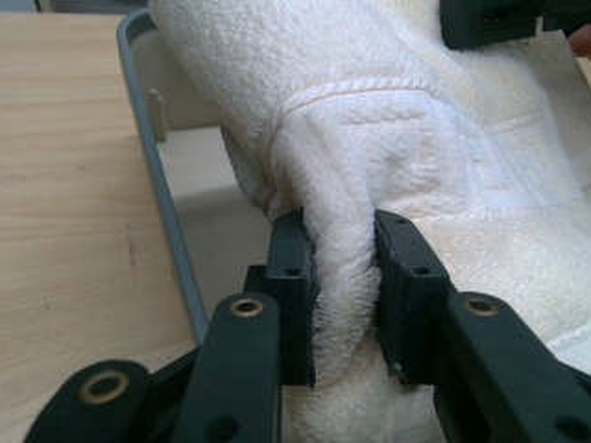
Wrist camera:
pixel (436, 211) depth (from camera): 11.7 cm
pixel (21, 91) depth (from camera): 29.7 cm
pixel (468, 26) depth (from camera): 17.3 cm
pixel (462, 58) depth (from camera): 17.7 cm
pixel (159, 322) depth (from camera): 20.8 cm
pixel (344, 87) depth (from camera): 10.5 cm
